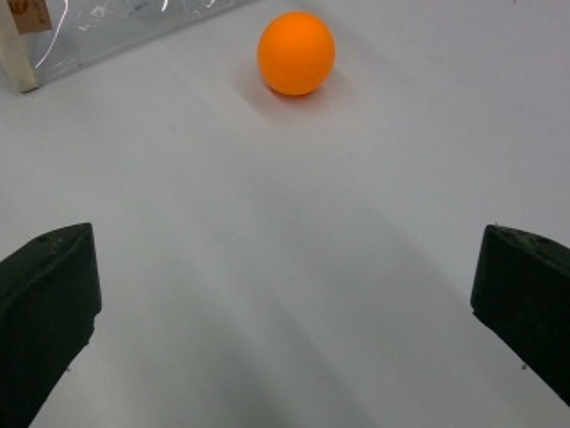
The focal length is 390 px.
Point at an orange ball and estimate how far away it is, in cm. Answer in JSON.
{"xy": [296, 45], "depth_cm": 18.3}
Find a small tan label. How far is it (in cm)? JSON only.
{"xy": [25, 20], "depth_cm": 19.5}
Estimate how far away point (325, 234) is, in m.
0.168
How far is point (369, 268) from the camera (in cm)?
16.0
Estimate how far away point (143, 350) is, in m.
0.142
